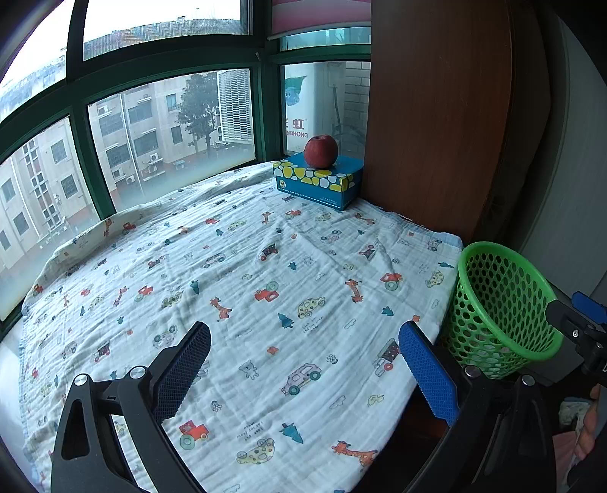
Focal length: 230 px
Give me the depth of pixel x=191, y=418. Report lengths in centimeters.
21.1 cm, roughly.
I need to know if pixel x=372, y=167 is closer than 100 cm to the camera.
yes
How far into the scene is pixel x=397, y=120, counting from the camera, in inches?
Close to 15.8 in.
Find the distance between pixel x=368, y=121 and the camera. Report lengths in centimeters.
Estimated at 44.6 cm.
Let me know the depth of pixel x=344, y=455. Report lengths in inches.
Roughly 7.0 in.
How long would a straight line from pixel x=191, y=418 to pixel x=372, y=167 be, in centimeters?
Roughly 59.2 cm.
